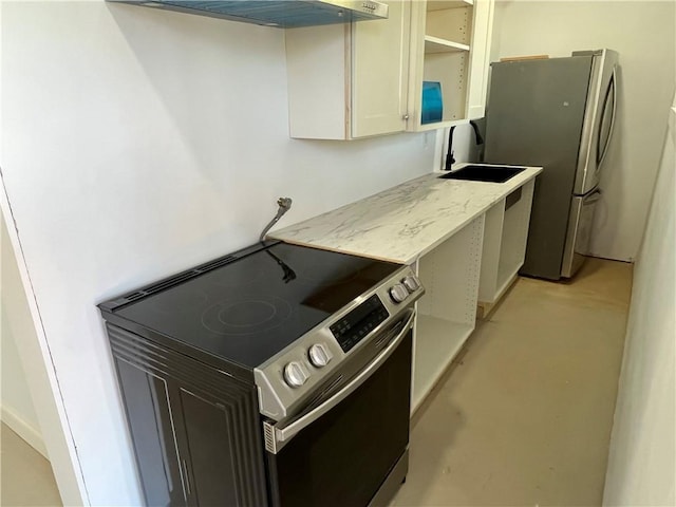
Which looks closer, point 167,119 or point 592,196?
point 167,119

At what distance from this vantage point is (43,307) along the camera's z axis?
45.5 inches

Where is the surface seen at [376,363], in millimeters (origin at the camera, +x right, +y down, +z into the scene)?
(107, 307, 1269)

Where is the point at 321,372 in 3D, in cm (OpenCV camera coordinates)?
(-4, 27, 105)

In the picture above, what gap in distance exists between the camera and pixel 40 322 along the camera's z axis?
116cm

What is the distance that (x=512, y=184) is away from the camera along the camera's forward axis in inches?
110

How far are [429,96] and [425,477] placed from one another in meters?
1.77

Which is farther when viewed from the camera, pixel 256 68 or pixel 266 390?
pixel 256 68

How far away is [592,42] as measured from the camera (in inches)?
144

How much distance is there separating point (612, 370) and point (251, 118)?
2251 millimetres

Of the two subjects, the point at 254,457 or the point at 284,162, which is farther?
the point at 284,162

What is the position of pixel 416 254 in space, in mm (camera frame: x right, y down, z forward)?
(275, 2, 1592)

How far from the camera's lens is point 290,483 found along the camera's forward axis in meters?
1.07

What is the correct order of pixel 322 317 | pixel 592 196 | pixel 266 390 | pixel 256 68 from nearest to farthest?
pixel 266 390 < pixel 322 317 < pixel 256 68 < pixel 592 196

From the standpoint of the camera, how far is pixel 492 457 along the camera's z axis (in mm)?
1885

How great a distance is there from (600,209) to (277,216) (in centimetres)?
332

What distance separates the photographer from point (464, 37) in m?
2.49

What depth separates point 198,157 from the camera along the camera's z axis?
4.82 feet

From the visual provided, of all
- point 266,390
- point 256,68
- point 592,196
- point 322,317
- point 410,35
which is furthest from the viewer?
point 592,196

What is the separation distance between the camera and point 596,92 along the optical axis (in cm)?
310

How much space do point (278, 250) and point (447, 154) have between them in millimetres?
2090

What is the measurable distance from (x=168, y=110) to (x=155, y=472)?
1.08 metres

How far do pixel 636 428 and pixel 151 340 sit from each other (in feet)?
4.08
